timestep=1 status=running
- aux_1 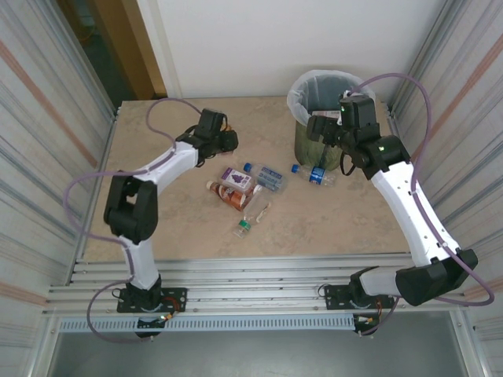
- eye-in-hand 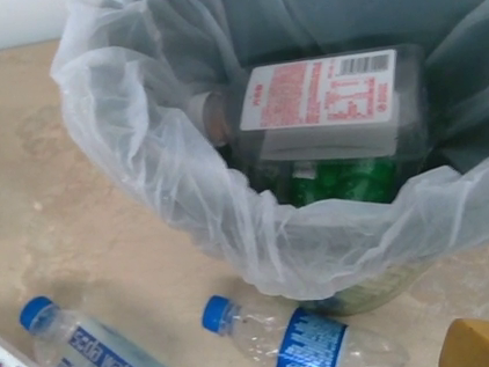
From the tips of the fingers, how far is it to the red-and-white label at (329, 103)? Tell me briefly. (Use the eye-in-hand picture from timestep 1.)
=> Roughly 207 millimeters.
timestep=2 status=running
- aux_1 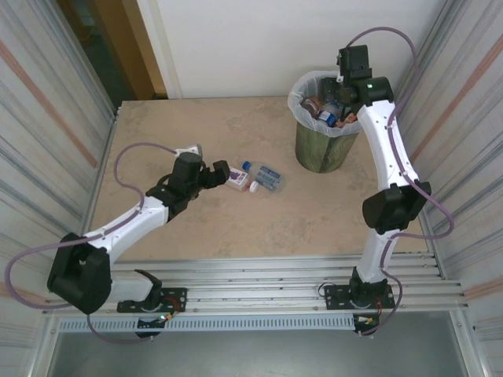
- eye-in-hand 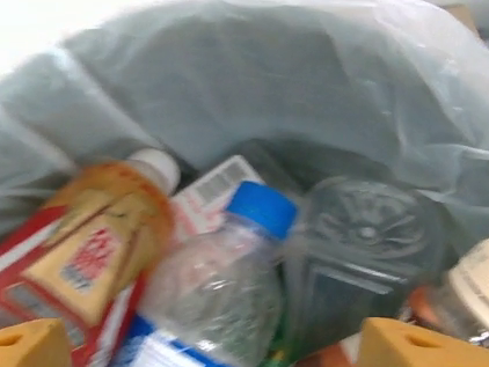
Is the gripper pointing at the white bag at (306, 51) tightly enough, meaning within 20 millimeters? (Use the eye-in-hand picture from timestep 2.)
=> no
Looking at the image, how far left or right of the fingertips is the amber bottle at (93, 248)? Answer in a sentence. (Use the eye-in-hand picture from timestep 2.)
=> That's 48 millimeters left.
